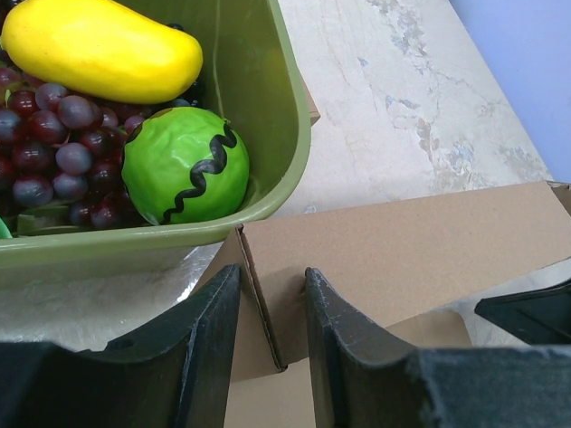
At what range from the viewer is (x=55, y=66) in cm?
21.7

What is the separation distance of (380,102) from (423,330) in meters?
0.31

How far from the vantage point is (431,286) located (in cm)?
16.9

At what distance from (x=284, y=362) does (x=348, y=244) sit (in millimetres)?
60

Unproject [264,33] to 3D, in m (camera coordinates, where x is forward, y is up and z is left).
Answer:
(0.226, 0.115, 0.013)

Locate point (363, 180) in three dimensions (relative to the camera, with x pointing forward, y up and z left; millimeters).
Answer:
(436, 41, -96)

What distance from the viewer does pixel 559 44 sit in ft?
2.06

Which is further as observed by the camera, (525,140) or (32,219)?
(525,140)

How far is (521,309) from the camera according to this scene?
32.0 cm

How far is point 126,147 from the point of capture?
21.4cm

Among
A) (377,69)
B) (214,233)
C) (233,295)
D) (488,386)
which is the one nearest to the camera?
(488,386)

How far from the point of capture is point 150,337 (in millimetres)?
76

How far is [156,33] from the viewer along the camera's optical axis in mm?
240

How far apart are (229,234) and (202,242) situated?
0.01 m

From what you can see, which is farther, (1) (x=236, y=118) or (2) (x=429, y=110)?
(2) (x=429, y=110)

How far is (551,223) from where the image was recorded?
23.9cm

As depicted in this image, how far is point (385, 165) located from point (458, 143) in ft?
0.56

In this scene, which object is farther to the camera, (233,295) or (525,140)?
(525,140)

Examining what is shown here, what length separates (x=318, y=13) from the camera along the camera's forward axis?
0.51 m

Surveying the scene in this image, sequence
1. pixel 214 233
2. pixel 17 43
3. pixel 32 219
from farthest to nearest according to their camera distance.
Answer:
pixel 32 219 → pixel 17 43 → pixel 214 233

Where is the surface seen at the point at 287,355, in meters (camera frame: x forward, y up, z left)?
(0.130, -0.052, -0.001)

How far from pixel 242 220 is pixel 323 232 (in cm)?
3.8

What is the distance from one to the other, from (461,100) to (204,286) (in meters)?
0.62
